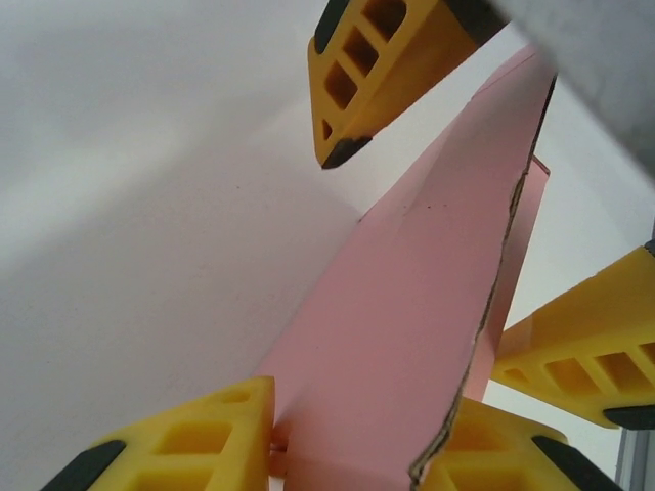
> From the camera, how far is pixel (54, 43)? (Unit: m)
approximately 0.196 m
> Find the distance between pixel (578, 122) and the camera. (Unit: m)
approximately 0.409 m
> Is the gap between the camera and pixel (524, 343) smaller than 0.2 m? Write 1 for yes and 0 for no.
1
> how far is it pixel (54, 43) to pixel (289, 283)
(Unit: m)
approximately 0.165 m
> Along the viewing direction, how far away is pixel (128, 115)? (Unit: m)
approximately 0.198 m
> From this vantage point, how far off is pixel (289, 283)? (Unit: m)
approximately 0.202 m
